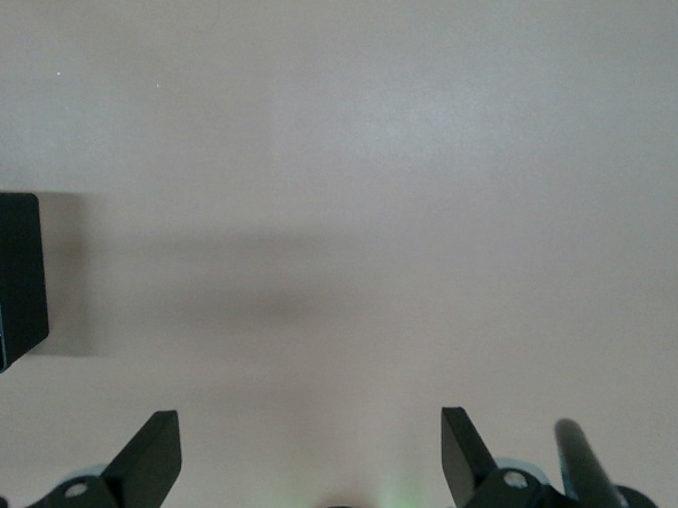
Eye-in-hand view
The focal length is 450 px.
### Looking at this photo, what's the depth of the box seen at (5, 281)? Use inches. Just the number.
22.1

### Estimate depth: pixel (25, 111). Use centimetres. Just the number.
61.7

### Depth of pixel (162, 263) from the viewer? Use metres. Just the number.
0.655

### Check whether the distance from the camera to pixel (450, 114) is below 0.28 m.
No

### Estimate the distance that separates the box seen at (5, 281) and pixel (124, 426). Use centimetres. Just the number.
29.5

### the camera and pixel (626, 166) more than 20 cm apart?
Yes

